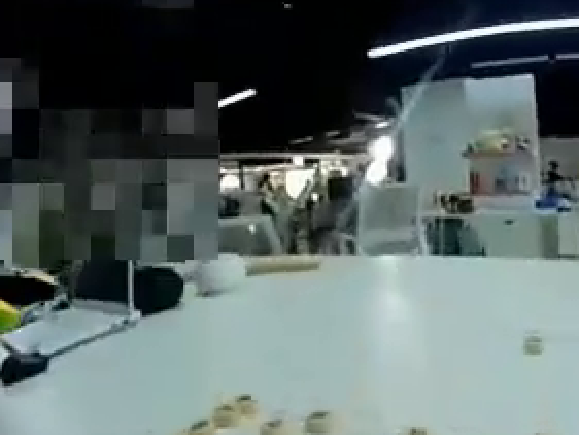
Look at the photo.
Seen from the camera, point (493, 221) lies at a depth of 3055 millimeters.
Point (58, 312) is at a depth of 1035 millimeters.
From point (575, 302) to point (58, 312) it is 1186 millimeters.
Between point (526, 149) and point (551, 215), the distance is 923 millimeters.
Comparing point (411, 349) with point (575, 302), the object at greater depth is point (575, 302).
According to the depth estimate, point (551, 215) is 2961 millimeters from the camera.
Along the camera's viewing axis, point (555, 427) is 267 millimeters out.
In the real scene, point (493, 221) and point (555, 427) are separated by 3092 millimeters, point to point.
